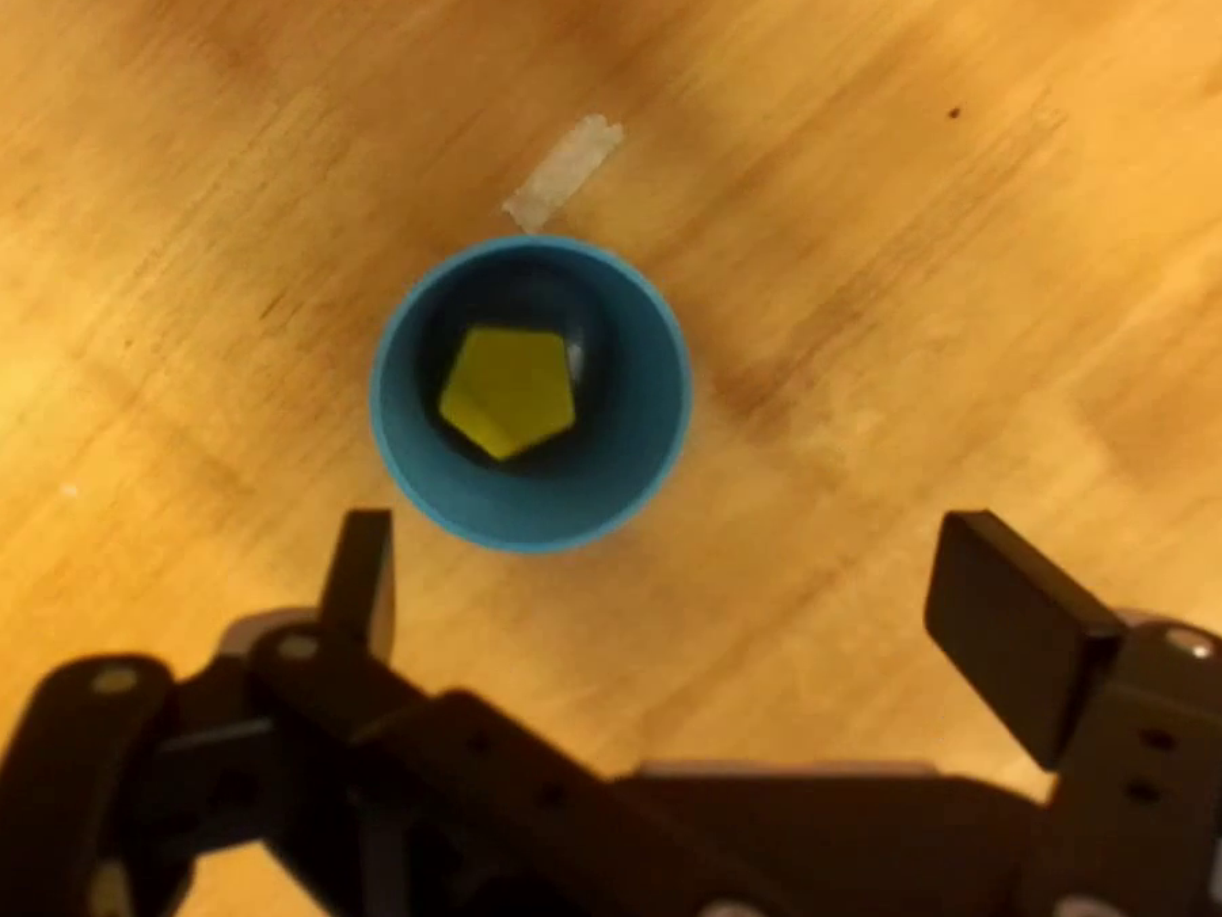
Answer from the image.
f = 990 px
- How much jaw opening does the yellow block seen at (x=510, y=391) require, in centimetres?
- Approx. 4.0 centimetres
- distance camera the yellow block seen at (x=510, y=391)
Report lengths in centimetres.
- Approx. 29.8 centimetres
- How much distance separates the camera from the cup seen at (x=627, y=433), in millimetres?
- Approx. 272 millimetres
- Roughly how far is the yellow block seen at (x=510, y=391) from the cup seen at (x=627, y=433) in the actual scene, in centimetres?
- Approx. 4.3 centimetres
